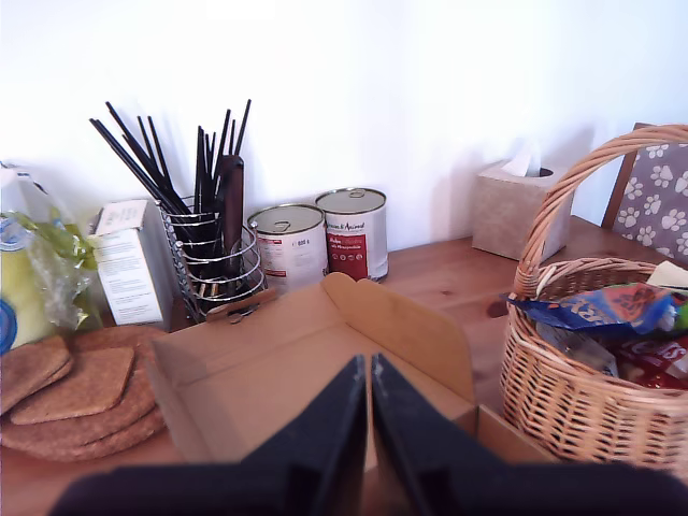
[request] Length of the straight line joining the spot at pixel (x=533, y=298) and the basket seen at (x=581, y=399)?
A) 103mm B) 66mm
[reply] A
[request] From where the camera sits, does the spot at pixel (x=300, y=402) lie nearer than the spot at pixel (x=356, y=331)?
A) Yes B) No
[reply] A
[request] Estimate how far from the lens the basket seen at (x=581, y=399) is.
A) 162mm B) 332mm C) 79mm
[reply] B
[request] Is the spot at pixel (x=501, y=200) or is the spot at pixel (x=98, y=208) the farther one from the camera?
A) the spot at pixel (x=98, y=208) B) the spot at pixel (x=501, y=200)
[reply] B
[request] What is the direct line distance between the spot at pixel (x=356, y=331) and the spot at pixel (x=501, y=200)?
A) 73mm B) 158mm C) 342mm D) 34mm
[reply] C
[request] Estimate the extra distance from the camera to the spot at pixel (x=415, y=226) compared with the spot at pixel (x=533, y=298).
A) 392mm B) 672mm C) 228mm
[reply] A
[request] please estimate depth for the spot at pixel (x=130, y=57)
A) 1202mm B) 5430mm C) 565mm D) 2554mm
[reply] C
